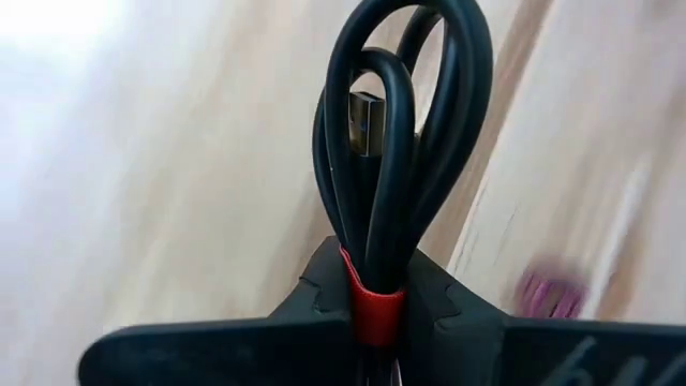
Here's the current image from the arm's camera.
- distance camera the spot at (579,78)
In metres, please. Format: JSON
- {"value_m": 0.207}
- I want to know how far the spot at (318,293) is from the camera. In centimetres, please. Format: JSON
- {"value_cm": 7.0}
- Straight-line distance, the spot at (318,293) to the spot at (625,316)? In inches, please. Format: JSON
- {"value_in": 8.5}
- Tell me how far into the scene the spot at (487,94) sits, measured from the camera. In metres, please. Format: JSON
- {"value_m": 0.075}
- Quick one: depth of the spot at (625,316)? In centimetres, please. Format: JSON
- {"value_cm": 19.8}
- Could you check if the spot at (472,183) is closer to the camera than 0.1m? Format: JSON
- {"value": false}
